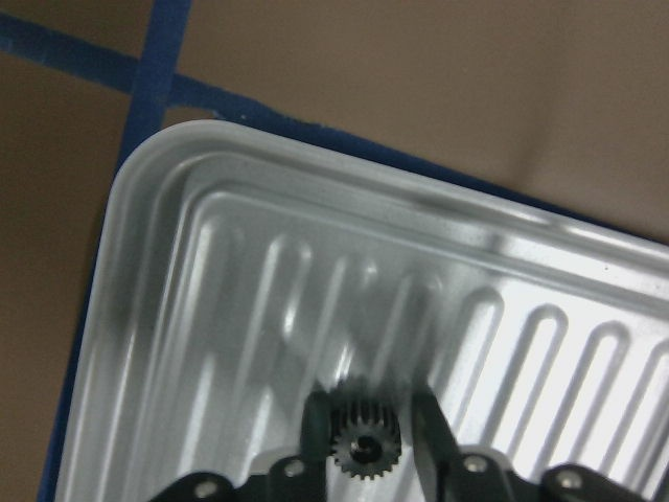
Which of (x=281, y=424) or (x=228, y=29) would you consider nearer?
(x=228, y=29)

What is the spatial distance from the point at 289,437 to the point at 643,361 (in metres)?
0.112

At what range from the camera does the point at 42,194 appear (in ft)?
0.467

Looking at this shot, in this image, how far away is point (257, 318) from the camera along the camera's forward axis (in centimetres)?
14.7

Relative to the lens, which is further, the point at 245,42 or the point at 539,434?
the point at 539,434

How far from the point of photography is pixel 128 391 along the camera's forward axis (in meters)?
0.149

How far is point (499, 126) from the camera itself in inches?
5.40

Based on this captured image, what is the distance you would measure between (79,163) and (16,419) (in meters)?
0.087

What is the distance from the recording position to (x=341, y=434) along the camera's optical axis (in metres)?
0.142

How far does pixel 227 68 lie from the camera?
0.135 m

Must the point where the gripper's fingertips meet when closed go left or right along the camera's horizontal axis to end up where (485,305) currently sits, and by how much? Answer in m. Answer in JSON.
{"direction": "right", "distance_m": 0.033}

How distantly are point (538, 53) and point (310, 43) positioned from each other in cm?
6.3

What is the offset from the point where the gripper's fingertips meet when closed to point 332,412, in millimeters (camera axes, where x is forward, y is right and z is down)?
(-11, -13, -8)

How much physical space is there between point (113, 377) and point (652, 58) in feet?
0.589

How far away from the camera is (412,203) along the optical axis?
0.449 ft

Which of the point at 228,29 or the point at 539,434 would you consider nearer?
the point at 228,29

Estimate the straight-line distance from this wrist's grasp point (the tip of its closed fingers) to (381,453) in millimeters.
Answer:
16

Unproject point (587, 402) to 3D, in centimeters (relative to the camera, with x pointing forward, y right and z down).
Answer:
(15.2, 7.8, 4.7)

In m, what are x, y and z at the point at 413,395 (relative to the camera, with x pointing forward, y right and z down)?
(0.151, 0.024, 0.045)

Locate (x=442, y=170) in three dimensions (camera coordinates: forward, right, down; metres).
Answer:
(0.140, 0.030, -0.023)

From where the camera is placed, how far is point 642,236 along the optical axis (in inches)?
5.63

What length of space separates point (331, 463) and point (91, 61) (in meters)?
0.140

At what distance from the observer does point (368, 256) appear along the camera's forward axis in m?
0.143

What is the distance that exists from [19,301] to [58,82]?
2.65 inches
